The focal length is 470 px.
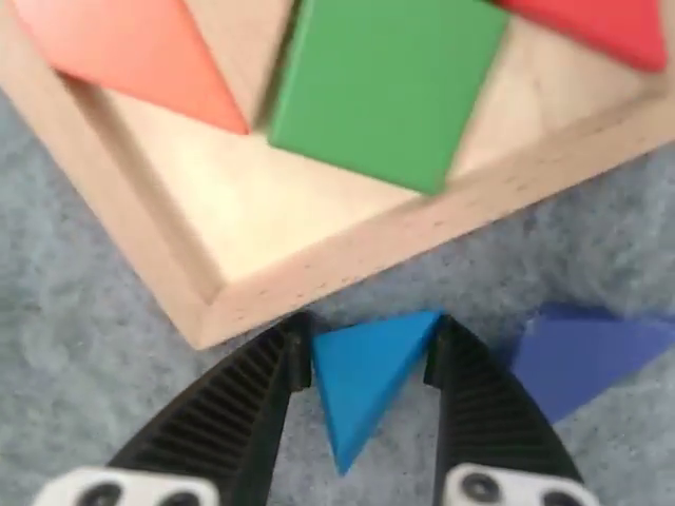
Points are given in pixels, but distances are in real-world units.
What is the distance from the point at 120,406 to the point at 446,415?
8.3 centimetres

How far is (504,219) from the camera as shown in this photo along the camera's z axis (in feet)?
0.369

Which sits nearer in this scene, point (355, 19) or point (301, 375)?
point (355, 19)

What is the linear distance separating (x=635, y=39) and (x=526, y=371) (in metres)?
0.077

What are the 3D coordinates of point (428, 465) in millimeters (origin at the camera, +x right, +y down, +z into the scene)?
(24, 63, 141)

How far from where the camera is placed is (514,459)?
0.080 meters

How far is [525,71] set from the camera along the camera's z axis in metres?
0.096

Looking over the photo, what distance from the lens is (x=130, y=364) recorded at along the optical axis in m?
0.118

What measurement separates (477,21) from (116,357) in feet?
0.357

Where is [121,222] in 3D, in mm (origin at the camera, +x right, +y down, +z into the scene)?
(-45, -6, 94)

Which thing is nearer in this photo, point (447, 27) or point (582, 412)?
point (447, 27)

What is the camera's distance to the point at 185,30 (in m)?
0.081

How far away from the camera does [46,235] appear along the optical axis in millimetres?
104

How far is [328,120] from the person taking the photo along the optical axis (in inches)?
3.50

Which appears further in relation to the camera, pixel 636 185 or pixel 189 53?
pixel 636 185

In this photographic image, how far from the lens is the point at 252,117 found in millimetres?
89

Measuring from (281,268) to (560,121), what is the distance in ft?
0.222

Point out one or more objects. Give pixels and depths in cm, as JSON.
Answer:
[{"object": "light blue triangle", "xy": [364, 373], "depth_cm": 10.9}]
